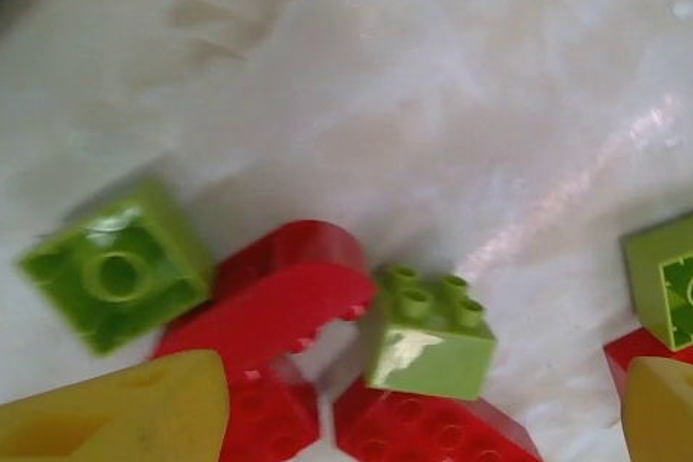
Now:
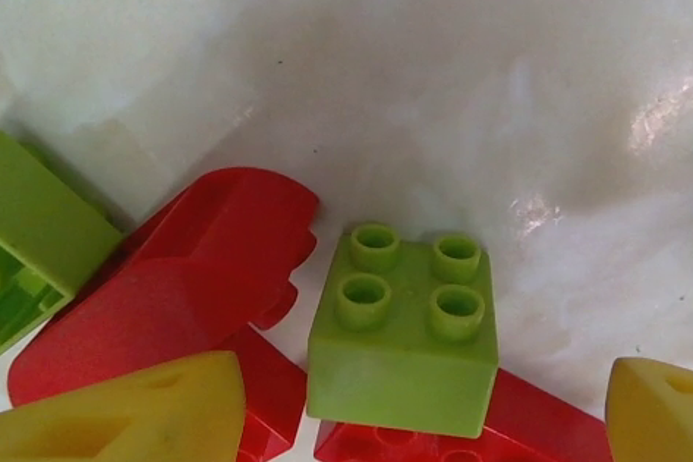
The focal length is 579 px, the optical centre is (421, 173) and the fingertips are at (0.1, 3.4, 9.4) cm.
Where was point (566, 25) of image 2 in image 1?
[523, 148]
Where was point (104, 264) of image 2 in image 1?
[217, 281]
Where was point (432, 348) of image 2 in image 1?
[462, 331]
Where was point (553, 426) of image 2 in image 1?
[499, 420]
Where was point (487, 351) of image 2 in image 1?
[488, 335]
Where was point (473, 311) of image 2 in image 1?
[480, 309]
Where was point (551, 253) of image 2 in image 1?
[503, 293]
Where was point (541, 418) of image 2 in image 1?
[492, 413]
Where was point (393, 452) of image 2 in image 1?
[404, 430]
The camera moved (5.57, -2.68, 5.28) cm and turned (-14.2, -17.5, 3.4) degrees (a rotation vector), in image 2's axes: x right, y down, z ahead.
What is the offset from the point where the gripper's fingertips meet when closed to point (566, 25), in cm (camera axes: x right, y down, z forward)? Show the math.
In image 1: (523, 148)
Lens distortion: small
Corrected for the turn = (523, 148) rotated by (14.2, 17.5, -3.4) degrees = (727, -26)
Disparity in x = 727 − 566 = 161 px
Pixels from centre = 727 − 421 = 306 px
Depth = (focal length × move right − pixels from centre × move ahead) ÷ disparity = (579 × 5.57 − 306 × 5.28) ÷ 161 = (3225.03 − 1615.68) ÷ 161 = 1609.35 ÷ 161 = 10.0 cm
Right of the camera = (x − centre x) × depth ÷ focal length = (566 − 421) × 10.0 ÷ 579 = 2.5 cm
Down from the camera = (y − centre y) × depth ÷ focal length = (25 − 173) × 10.0 ÷ 579 = -2.6 cm
Offset = (right, down, depth) − fingertips = (2.5, -2.6, 10.0) − (0.1, 3.4, 9.4) = (2.4, -6.0, 0.6) cm
Would the fingertips close on that exact spot? no
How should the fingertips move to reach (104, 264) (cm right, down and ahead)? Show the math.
In image 1: (217, 281)
Lens distortion: small
Corrected for the turn = (217, 281) rotated by (14.2, 17.5, -3.4) degrees = (406, 139)
Disparity in x = 406 − 104 = 302 px
Pixels from centre = 406 − 421 = -15 px
Depth = (focal length × move right − pixels from centre × move ahead) ÷ disparity = (579 × 5.57 − (-15) × 5.28) ÷ 302 = (3225.03 − (-79.2)) ÷ 302 = 3304.23 ÷ 302 = 10.9 cm
Right of the camera = (x − centre x) × depth ÷ focal length = (104 − 421) × 10.9 ÷ 579 = -6.0 cm
Down from the camera = (y − centre y) × depth ÷ focal length = (264 − 173) × 10.9 ÷ 579 = 1.7 cm
Offset = (right, down, depth) − fingertips = (-6.0, 1.7, 10.9) − (0.1, 3.4, 9.4) = (-6.1, -1.7, 1.5) cm
Would the fingertips close on that exact spot? no
